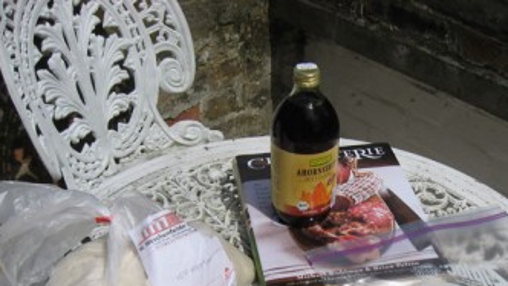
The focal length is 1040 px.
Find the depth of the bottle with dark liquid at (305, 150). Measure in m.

1.11

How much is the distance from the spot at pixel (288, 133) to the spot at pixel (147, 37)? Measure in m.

0.39

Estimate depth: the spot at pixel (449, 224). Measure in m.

1.21

